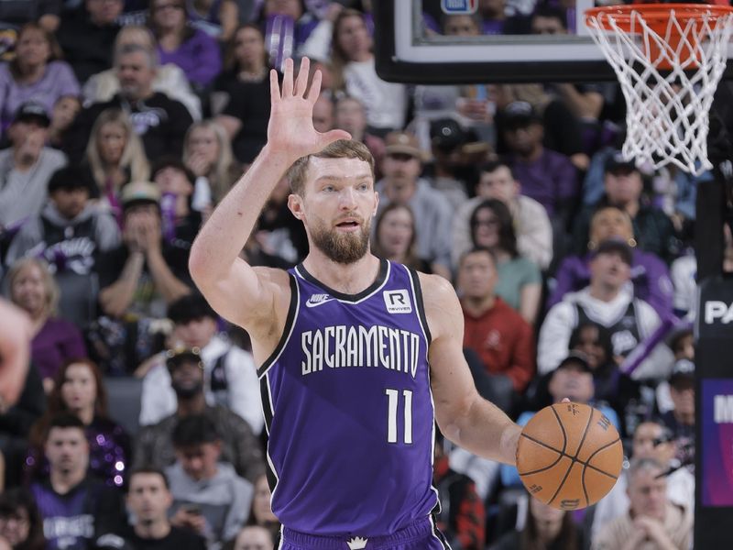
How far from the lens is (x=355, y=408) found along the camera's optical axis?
375 inches

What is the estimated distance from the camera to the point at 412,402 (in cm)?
966

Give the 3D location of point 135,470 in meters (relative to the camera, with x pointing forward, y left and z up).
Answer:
(16.50, 1.37, -1.16)

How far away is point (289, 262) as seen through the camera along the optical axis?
19.7 metres

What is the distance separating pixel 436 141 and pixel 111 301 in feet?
11.0

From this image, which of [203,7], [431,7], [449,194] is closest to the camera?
[431,7]

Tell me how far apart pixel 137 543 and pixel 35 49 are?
8073 millimetres

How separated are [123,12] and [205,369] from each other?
316 inches

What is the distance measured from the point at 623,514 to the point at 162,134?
7.23 meters

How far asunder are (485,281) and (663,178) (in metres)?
3.06

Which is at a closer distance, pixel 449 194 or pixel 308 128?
pixel 308 128

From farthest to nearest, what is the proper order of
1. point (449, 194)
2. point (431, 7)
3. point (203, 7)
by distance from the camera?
point (203, 7), point (449, 194), point (431, 7)

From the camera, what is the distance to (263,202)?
28.9 ft

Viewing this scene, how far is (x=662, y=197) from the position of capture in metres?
21.0

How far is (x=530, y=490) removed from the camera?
9.57 m

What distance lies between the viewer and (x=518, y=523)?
1647cm

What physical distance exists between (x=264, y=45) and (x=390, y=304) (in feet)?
45.3

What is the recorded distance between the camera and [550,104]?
22.0 m

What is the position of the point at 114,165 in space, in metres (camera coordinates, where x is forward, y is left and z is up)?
(21.25, 1.91, 0.83)

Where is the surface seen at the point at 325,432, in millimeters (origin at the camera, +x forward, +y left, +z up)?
(9555, 140, -538)

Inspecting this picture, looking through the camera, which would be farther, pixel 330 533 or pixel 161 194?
pixel 161 194

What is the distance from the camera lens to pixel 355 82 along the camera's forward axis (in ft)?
74.6
